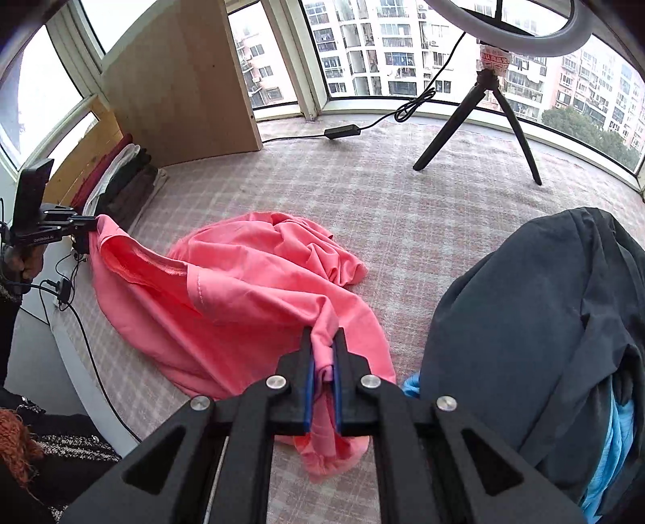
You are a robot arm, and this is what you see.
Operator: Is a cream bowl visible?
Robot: nope
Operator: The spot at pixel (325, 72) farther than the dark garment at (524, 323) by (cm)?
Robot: 25.5 centimetres
